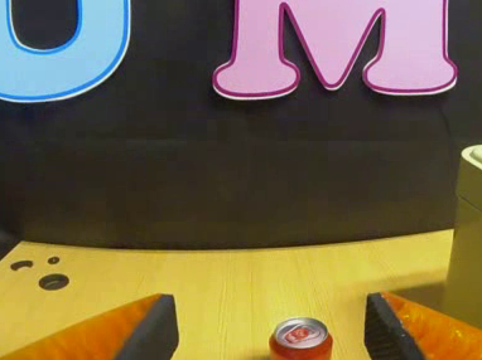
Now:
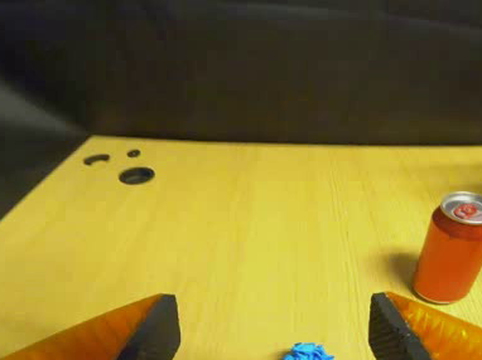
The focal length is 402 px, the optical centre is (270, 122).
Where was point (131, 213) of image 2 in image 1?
[43, 320]
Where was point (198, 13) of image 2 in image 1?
[84, 144]
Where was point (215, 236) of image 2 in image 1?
hidden
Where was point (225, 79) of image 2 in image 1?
[117, 200]
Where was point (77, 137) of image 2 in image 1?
[6, 242]
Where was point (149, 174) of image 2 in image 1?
[65, 280]
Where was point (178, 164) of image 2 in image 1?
[90, 272]
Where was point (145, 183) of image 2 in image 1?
[61, 288]
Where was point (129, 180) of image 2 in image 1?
[48, 285]
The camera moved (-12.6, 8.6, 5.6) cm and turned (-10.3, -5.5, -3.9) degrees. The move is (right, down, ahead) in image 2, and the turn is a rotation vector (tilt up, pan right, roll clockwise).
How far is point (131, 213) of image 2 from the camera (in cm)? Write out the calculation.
Same point in image 1: (43, 320)
Lens distortion: too large to triangulate
Depth ≈ 47.2 cm
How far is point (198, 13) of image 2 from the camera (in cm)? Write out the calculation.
Same point in image 1: (84, 144)
Lens distortion: too large to triangulate
Depth ≈ 52.3 cm
